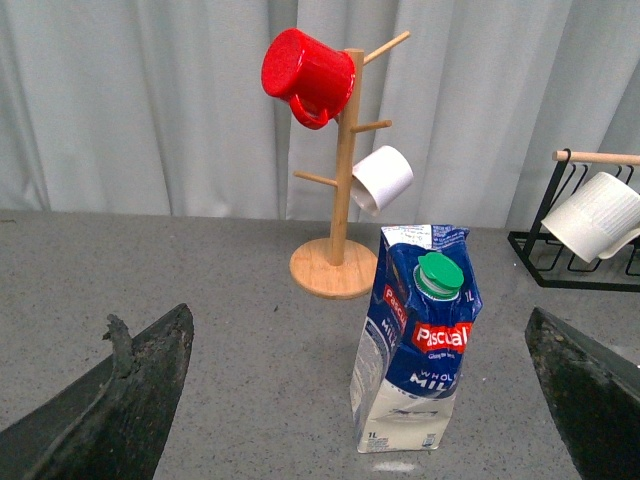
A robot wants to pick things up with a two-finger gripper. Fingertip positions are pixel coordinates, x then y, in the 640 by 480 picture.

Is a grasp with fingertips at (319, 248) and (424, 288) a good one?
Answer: No

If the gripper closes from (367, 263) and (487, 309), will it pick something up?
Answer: Yes

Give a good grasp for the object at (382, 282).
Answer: [[364, 269], [489, 304]]

